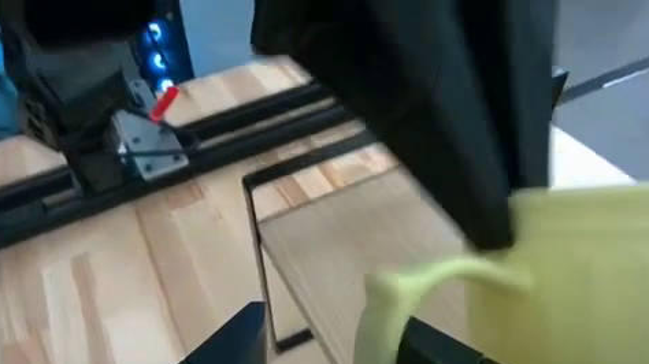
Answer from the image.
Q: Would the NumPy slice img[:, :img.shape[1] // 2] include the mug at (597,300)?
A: no
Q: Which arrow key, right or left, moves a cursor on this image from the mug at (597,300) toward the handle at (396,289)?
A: left
